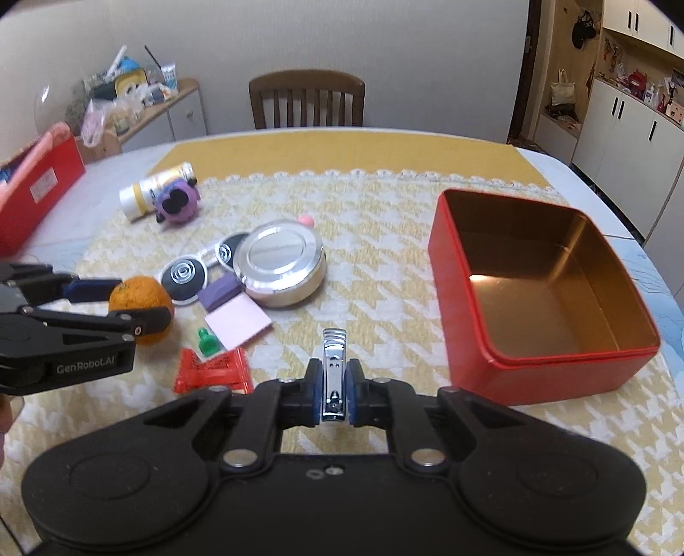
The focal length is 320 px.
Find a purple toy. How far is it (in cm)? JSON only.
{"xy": [178, 205], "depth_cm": 32.2}
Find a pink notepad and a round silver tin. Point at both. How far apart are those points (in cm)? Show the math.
Pink notepad: pixel (237, 321), depth ~ 24.1 cm
Round silver tin: pixel (278, 267), depth ~ 24.7 cm
Gap in the image plane ~ 5.3 cm
Depth gap = 24.7 - 24.1 = 0.6 cm
Straight-line distance = sqrt(gap in the image plane**2 + depth gap**2) = sqrt(5.3**2 + 0.6**2) = 5.3 cm
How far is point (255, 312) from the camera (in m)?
0.247
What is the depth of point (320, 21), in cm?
82.4
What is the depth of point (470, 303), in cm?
18.7
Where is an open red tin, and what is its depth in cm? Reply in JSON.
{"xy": [470, 342], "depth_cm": 18.1}
